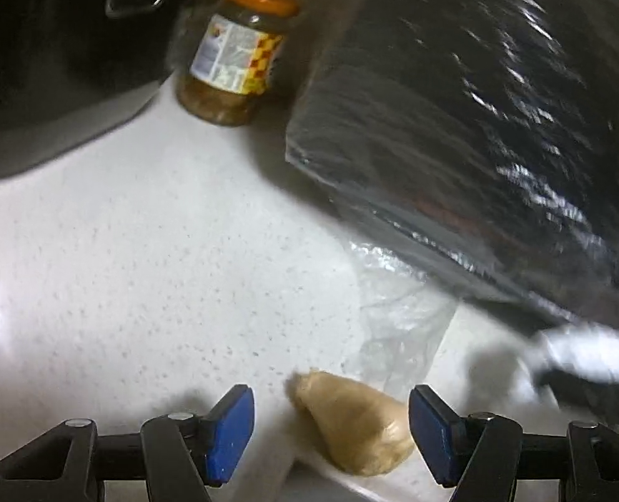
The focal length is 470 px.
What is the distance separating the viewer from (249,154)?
35.9 centimetres

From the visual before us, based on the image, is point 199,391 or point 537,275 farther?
point 537,275

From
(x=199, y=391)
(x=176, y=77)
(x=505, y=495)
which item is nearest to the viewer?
(x=505, y=495)

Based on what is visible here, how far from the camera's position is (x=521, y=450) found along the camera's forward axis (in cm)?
8.2

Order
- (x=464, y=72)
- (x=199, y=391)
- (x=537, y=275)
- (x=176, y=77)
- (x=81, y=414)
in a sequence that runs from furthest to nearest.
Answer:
(x=176, y=77) → (x=537, y=275) → (x=464, y=72) → (x=199, y=391) → (x=81, y=414)

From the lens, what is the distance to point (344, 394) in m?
0.20

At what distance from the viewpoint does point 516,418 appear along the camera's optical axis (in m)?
0.26

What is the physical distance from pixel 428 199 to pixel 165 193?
0.16 metres

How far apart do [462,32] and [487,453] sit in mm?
218

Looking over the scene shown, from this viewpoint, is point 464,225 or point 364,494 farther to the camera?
point 464,225

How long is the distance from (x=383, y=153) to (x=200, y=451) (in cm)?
21.9

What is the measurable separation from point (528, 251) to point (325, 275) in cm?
12.7

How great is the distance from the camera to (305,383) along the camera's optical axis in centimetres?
21.2

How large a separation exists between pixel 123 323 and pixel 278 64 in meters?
0.26

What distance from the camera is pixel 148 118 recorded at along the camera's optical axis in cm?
34.4

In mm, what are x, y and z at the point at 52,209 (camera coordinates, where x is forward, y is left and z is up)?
(239, 146, 26)

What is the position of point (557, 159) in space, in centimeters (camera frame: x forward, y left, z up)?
(23.2, -13.7, 5.3)

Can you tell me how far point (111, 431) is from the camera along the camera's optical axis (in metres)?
0.17

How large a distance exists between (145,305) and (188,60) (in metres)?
0.24

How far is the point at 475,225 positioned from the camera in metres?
0.27

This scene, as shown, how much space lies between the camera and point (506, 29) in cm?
21.2

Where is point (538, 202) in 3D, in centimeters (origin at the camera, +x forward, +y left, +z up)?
(24.8, -13.1, 3.0)

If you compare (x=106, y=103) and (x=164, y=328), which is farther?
(x=106, y=103)
